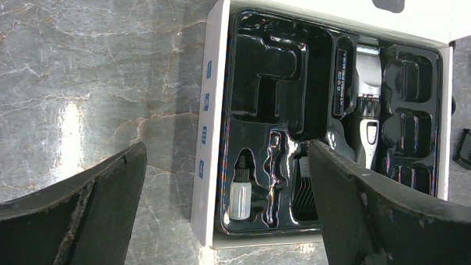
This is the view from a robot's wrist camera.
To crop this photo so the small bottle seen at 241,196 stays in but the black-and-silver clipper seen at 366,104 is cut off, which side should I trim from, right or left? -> right
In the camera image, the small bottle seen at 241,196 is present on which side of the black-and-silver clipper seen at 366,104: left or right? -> left
